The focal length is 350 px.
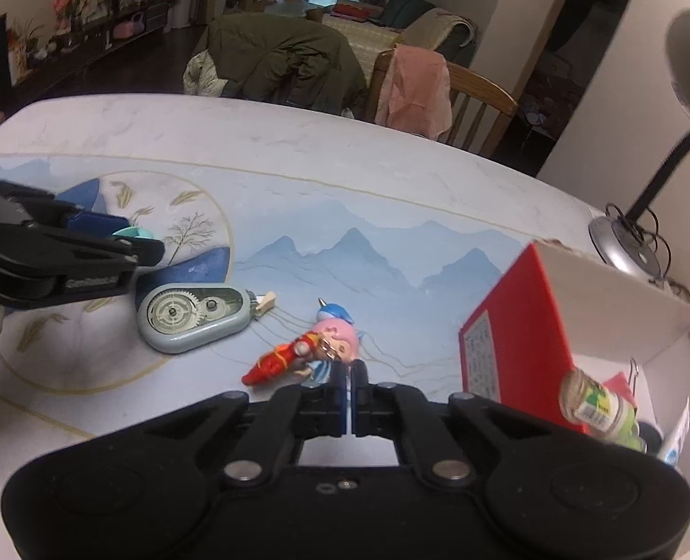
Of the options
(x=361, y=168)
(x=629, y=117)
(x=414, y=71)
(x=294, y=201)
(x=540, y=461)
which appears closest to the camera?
(x=540, y=461)

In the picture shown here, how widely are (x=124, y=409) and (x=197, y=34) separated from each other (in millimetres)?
4379

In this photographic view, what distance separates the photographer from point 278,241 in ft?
0.98

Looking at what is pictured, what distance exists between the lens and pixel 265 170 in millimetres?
363

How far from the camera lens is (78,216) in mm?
175

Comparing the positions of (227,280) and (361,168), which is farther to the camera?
(361,168)

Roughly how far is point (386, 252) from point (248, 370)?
6.54 inches

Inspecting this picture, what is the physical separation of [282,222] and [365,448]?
20.6 centimetres

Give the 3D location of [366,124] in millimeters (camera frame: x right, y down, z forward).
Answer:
(31, -230, 488)

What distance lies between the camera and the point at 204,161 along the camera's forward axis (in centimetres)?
35.3

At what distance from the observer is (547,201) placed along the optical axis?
1.600 feet

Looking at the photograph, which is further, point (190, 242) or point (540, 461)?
point (190, 242)

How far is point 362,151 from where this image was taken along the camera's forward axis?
0.43m

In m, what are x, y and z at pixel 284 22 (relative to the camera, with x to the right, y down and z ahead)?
(-0.192, -0.811, 0.887)

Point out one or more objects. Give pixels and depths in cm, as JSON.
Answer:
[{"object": "red toy", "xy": [280, 361], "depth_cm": 19.4}, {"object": "glossy pink-headed figurine", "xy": [335, 342], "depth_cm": 19.9}, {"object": "rounded grey-green correction tape", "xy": [195, 316], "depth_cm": 22.3}, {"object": "red cardboard box", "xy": [518, 338], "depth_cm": 19.4}]

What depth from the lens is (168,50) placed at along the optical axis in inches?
102.90

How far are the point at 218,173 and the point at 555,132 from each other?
3384mm

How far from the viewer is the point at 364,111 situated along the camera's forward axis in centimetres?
99.6
